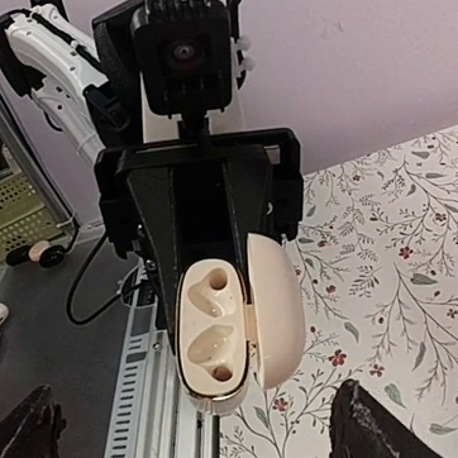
Q1. how wide the lid located at <278, 321> is, in cm?
A1. 1.4 centimetres.

Q2. If I'm looking through this camera, how far away is the lid located at <278, 321>, in cm?
A2. 11.6 centimetres.

Q3. What's the range from the camera to the cream charging case, in cm?
A3. 12.8 centimetres.

